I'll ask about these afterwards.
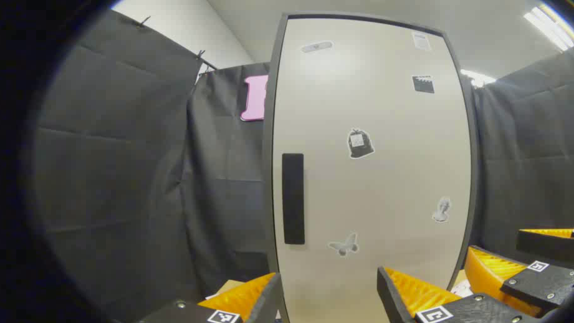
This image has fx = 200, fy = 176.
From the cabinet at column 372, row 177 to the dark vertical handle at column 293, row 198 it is 132 millimeters.
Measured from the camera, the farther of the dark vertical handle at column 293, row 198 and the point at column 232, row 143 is the point at column 232, row 143.
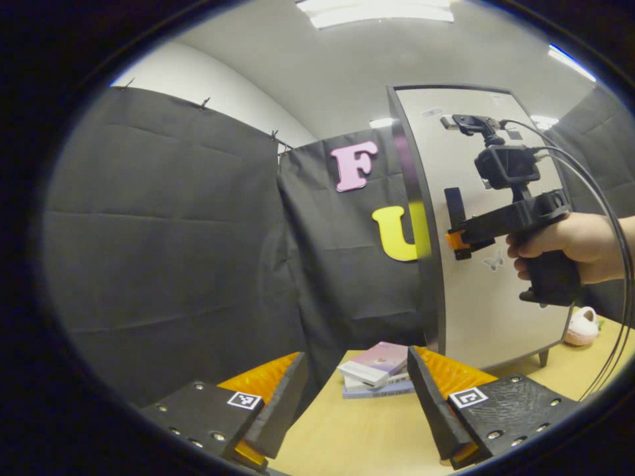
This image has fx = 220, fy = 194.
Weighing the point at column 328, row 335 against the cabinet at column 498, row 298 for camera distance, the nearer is the cabinet at column 498, row 298.
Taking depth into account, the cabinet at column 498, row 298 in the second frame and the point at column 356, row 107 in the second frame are 2844 millimeters apart.
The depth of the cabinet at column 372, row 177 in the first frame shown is 295 millimeters.
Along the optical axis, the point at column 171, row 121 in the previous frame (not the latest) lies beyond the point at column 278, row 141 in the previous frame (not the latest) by 653 millimeters.
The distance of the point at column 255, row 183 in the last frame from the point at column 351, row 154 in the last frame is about 592 millimeters.
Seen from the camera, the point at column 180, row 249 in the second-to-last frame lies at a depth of 885 millimeters.
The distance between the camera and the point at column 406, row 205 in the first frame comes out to 283 millimeters.
